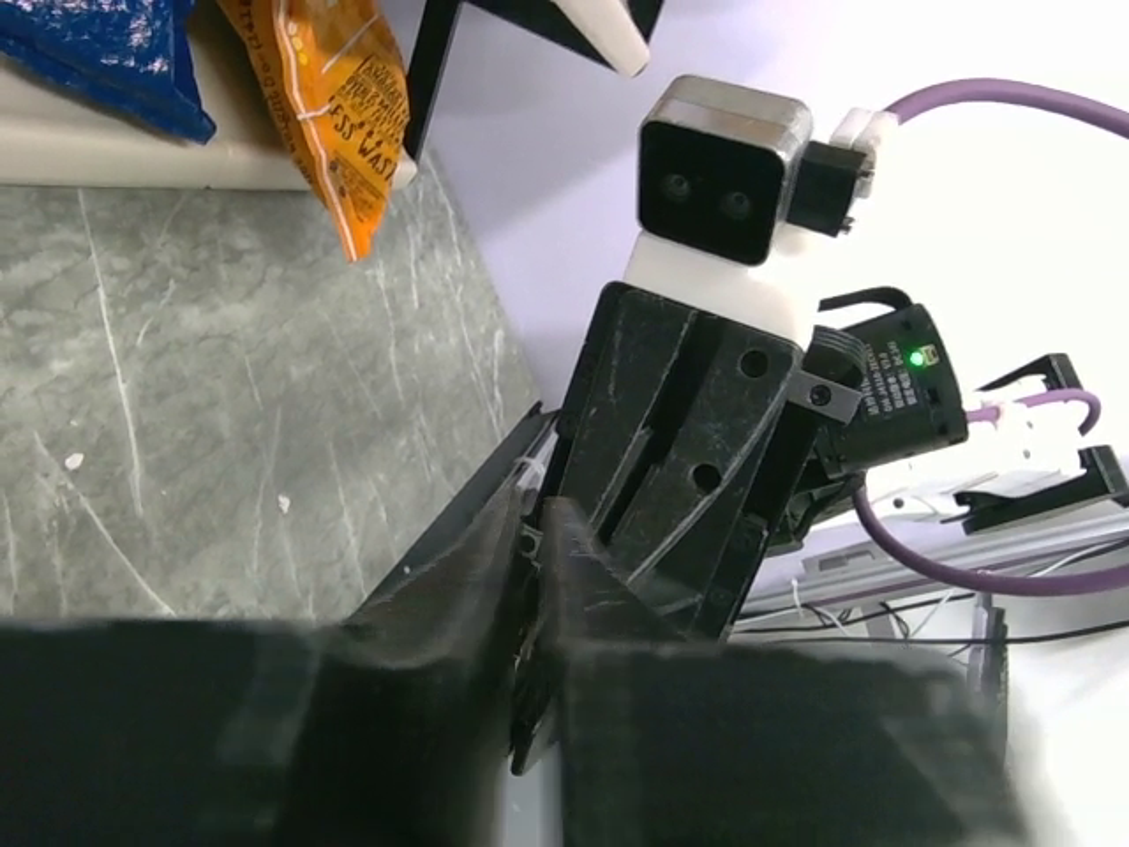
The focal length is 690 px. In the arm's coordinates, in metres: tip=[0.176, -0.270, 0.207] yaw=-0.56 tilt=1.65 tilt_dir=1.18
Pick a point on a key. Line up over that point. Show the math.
Key: pixel (528, 742)
Going straight down, the gripper lands: left of the picture
Error right in the picture ~ 0.027 m
Error up in the picture ~ -0.036 m
Picture right, in the arm's axes = (cos(yaw), sin(yaw)) = (cos(-0.56), sin(-0.56)) = (0.847, -0.531)
Picture up, in the arm's axes = (-sin(yaw), cos(yaw)) = (0.531, 0.847)
Move = error right * picture right + error up * picture up = 0.027 * (0.847, -0.531) + (-0.036) * (0.531, 0.847) = (0.004, -0.045) m
Target = tip + move = (0.176, -0.270) + (0.004, -0.045) = (0.180, -0.315) m
Length of the move = sqrt(0.004**2 + (-0.045)**2) = 0.045 m
Lined up already (within 0.02 m)? 0.045 >= 0.02, so no
